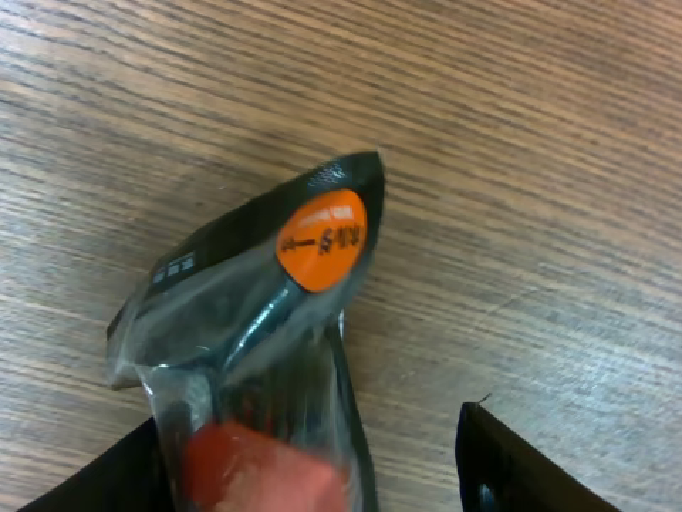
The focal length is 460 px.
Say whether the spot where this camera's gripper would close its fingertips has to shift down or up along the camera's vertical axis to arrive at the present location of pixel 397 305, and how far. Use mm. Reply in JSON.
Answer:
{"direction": "up", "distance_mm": 22}

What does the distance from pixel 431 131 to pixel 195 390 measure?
0.09 metres

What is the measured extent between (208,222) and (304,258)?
0.156 feet

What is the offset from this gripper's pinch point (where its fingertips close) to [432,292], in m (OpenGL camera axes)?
(0.027, 0.025, -0.026)

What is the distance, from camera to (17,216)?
10.6 cm

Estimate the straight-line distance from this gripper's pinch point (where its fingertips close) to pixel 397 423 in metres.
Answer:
0.03

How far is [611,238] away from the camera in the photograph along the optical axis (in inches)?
5.01

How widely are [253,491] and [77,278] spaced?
6.9 cm

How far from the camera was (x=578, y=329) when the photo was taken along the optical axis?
12.6cm

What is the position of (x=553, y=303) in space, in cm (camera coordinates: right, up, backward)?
(5.7, -1.3, -12.5)

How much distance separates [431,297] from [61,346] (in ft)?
0.30

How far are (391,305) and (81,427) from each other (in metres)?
0.08

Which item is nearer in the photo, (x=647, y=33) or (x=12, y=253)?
(x=12, y=253)

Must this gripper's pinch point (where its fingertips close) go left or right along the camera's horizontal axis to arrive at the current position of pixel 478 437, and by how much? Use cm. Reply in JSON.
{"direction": "right", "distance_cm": 2.8}

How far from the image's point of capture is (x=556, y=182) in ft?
0.41

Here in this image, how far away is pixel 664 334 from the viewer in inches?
5.12

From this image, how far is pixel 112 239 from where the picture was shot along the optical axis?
0.11 metres

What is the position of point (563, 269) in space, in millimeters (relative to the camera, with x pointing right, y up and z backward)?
(60, -4, -125)

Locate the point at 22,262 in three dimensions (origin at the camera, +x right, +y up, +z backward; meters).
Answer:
(-0.076, -0.002, -0.106)

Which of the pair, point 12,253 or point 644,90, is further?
point 644,90

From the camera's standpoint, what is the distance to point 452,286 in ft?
0.40

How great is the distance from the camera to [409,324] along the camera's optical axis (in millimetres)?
120

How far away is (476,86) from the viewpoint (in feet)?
0.40
